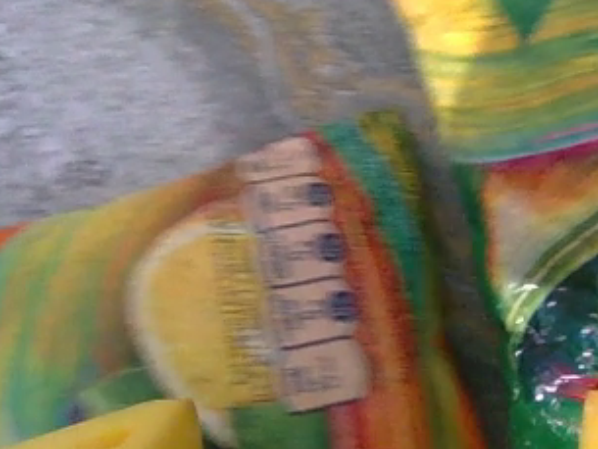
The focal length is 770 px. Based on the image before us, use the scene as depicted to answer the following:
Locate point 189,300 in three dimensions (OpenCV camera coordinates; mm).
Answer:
(-14, 10, 107)

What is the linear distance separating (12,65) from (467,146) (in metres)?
0.101

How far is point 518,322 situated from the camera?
80 mm

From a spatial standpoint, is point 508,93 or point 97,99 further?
point 97,99

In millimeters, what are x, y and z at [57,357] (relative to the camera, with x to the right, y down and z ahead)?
(-31, 17, 107)

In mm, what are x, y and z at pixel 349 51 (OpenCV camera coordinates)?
(9, -30, 132)

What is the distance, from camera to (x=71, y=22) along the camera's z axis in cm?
14.6

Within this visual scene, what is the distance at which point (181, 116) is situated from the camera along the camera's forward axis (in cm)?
14.0

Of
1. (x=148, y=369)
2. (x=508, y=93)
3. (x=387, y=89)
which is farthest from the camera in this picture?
(x=387, y=89)

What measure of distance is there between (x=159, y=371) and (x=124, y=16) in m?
0.071

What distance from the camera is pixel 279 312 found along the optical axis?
107 millimetres

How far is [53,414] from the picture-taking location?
0.338 feet

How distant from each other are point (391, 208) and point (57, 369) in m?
0.050

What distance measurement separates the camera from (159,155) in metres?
0.141

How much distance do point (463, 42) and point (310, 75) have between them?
53 mm

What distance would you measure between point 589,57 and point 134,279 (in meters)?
0.067

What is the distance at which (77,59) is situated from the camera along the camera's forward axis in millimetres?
145

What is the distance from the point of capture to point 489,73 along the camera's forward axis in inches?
3.19

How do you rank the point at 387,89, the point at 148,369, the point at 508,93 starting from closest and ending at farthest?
the point at 508,93
the point at 148,369
the point at 387,89

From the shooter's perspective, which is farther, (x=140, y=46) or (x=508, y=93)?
(x=140, y=46)

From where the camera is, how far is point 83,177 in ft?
0.474

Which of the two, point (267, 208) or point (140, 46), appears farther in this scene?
point (140, 46)

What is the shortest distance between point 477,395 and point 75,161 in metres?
0.082
